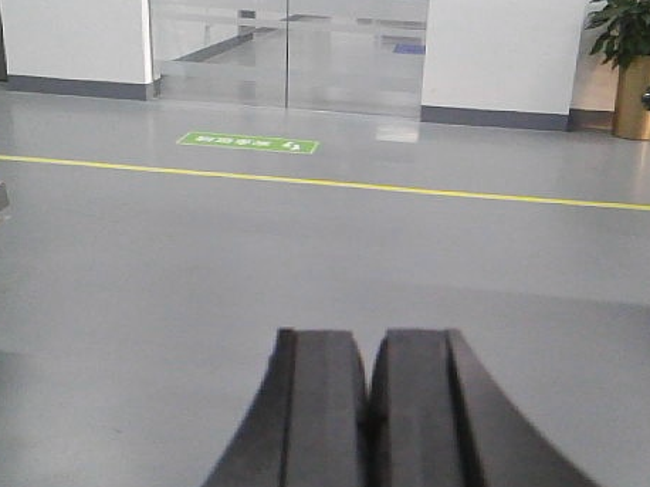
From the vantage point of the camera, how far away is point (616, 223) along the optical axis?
286.0 cm

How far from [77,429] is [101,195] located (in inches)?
62.61

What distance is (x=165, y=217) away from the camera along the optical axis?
9.149ft

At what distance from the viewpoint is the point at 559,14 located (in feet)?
13.797

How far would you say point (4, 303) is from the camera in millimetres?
2145

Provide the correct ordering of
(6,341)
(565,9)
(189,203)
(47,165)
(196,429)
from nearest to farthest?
(196,429) → (6,341) → (189,203) → (47,165) → (565,9)

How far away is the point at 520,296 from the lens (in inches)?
88.10

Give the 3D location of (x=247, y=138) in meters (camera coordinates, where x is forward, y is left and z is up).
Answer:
(3.951, 0.439, 0.596)

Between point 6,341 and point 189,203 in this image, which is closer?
point 6,341

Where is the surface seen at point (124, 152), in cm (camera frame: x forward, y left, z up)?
(362.6, 102.7, 46.9)

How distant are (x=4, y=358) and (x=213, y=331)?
0.522 meters

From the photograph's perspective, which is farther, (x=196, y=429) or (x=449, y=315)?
(x=449, y=315)

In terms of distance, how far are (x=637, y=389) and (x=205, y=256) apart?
1.434m

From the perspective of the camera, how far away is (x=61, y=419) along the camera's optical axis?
1.652m

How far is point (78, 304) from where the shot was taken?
214.2 cm

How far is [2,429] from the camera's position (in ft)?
5.313

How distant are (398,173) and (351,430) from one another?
3.365 metres

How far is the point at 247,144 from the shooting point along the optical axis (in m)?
3.857

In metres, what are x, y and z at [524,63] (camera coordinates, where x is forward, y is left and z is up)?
(4.340, -1.276, 1.155)

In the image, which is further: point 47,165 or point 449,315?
point 47,165

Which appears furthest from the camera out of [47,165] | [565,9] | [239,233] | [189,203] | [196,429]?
[565,9]

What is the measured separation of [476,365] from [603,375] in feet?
6.248

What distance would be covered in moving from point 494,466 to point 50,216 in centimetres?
290.9
